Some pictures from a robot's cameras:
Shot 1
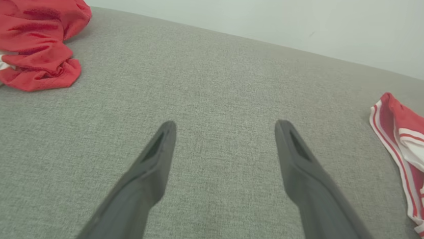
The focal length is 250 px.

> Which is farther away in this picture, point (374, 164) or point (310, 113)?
point (310, 113)
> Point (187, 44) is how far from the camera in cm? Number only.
37.1
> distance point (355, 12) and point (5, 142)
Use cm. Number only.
71.8
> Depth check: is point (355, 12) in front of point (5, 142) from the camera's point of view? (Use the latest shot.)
Nope.
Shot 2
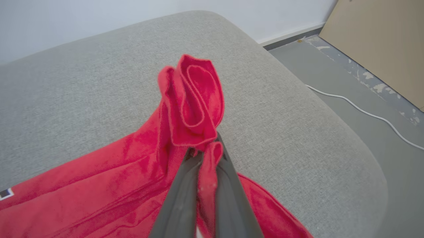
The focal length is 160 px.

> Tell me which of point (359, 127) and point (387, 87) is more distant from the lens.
point (387, 87)
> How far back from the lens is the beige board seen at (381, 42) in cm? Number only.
64.7
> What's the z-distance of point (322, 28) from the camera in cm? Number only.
84.2
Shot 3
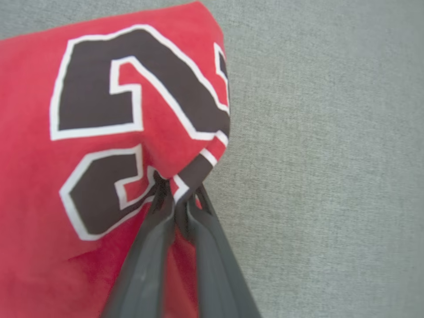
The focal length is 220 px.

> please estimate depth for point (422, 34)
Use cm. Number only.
23.4
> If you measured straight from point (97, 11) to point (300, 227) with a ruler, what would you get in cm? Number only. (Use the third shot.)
19.0
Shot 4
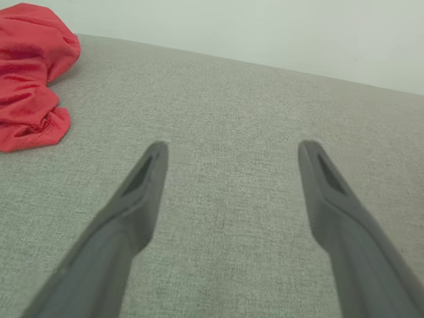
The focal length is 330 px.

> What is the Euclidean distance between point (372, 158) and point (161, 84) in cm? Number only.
23.3
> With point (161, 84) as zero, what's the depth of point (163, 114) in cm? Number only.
-5.0
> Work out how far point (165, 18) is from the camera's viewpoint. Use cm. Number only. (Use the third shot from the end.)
33.3
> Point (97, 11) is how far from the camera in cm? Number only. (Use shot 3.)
13.2
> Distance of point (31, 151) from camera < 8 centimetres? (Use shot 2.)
Nope.
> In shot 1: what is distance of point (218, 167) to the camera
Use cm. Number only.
21.1
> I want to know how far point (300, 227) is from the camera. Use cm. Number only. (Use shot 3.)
14.5
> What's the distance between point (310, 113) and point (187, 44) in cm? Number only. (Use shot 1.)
20.3
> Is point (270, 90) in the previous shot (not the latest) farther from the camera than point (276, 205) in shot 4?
Nope.
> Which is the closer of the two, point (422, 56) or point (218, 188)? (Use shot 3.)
point (218, 188)
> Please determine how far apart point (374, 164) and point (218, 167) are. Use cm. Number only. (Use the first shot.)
16.5
